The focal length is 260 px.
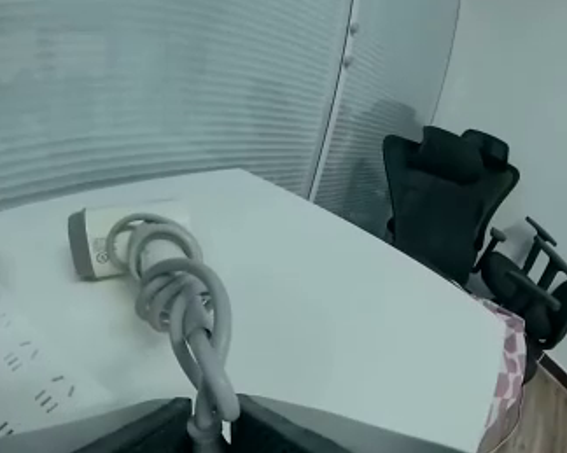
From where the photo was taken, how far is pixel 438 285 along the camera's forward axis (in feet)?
1.186

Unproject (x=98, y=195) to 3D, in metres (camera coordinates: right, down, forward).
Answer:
(-0.301, -0.062, 0.372)

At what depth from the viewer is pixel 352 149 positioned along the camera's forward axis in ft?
3.510

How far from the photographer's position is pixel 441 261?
1045 millimetres

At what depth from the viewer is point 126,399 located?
0.124 meters

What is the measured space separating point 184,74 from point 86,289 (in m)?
0.470

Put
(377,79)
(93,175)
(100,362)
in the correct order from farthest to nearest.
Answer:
(377,79) → (93,175) → (100,362)

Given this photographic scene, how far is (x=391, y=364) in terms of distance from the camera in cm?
22.4

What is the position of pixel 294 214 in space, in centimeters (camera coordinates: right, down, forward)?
(1.9, -2.1, 45.3)

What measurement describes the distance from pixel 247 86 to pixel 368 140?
68.4 cm

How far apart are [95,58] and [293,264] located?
0.469 metres

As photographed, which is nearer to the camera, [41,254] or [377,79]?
[41,254]

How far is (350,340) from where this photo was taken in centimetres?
23.9

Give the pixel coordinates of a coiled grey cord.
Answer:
(175,287)

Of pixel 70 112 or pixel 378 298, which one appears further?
pixel 70 112

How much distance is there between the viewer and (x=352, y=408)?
6.98 inches

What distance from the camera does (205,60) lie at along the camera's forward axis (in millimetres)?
504

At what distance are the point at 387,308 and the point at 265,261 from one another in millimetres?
151
